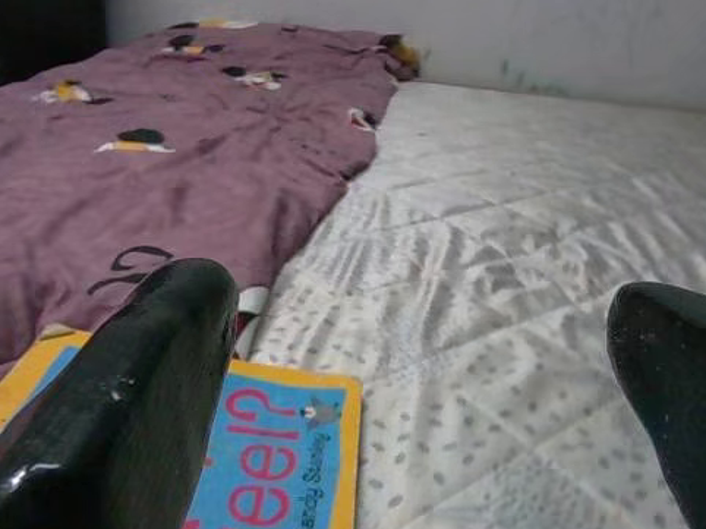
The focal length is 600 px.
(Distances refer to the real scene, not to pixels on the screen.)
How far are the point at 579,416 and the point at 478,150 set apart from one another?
58.1cm

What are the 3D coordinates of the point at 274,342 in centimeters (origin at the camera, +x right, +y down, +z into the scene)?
(-5.3, 5.3, 41.1)

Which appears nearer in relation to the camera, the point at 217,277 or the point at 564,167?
the point at 217,277

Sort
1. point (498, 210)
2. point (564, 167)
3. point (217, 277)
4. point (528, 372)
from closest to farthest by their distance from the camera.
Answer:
point (217, 277) → point (528, 372) → point (498, 210) → point (564, 167)

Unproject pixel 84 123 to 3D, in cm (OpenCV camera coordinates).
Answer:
(-35.6, -18.7, 80.8)

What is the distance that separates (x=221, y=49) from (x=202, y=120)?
0.478 m

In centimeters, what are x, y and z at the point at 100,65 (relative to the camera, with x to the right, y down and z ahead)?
(-45.3, -35.9, 109.2)

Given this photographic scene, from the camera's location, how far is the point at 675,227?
0.639 m

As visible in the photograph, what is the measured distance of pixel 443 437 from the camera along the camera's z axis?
1.085 ft

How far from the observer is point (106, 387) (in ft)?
0.208

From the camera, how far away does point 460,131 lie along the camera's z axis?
37.81 inches

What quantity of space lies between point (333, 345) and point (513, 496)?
16.0 centimetres

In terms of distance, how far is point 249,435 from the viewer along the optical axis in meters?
0.309

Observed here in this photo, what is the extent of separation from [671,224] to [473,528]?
50.6cm

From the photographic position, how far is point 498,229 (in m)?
0.606

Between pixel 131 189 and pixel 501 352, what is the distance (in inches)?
14.97

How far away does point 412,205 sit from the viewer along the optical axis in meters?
0.653

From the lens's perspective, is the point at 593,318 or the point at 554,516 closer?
the point at 554,516

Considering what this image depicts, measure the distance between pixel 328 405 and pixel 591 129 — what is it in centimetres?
88.8

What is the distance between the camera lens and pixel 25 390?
31.4cm

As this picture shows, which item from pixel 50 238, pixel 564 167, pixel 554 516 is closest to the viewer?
pixel 554 516

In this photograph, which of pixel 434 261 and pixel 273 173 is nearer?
pixel 434 261

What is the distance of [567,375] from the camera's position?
1.260 feet
